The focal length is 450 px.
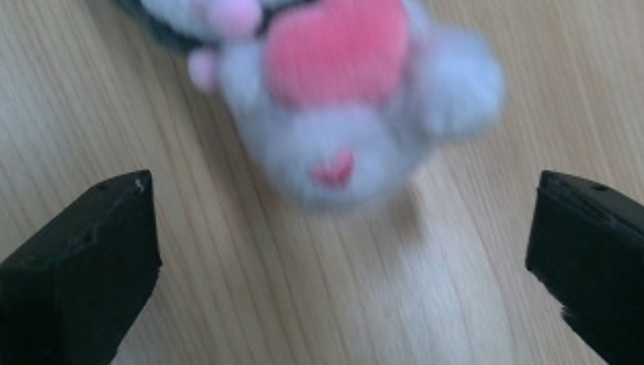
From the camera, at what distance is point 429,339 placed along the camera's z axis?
138 mm

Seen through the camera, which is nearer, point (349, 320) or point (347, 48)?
point (347, 48)

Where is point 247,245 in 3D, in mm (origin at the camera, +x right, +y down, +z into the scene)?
(-22, 18, 130)

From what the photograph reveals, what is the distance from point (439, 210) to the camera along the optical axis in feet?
0.456

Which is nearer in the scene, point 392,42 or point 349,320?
point 392,42

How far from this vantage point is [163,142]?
0.127 meters

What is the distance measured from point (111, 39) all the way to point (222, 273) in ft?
0.247

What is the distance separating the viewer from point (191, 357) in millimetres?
127

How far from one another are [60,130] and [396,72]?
9.6 centimetres

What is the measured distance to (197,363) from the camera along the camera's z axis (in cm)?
12.8

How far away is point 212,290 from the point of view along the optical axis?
0.421 ft

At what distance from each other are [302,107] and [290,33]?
0.015 meters

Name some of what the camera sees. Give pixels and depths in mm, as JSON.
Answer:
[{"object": "small plush toy", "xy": [320, 44], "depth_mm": 86}]

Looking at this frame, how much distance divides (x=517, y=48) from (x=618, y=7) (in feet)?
0.130

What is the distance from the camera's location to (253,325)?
13.0 centimetres

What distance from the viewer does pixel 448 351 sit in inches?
5.45

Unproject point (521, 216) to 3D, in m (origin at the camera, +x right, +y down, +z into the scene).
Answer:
(0.063, 0.011, 0.143)

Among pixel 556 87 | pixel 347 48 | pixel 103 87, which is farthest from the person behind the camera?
pixel 556 87
